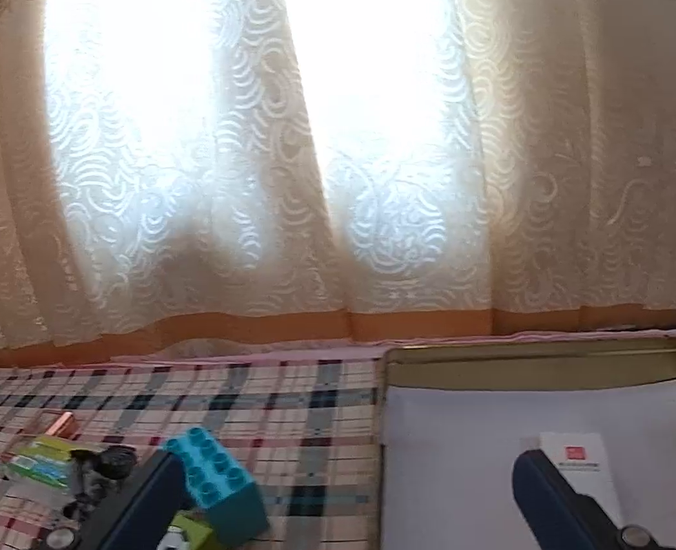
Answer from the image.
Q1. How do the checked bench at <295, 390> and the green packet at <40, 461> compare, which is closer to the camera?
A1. The green packet sits closer.

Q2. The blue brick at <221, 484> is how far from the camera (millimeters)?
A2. 170 mm from the camera.

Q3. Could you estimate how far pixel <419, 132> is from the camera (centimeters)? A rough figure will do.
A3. I'd estimate 31 cm.

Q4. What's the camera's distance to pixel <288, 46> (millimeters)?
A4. Approximately 294 mm.

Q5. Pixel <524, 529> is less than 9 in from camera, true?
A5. yes

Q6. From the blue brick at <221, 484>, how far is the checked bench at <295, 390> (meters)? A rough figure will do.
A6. Close to 0.15 m.

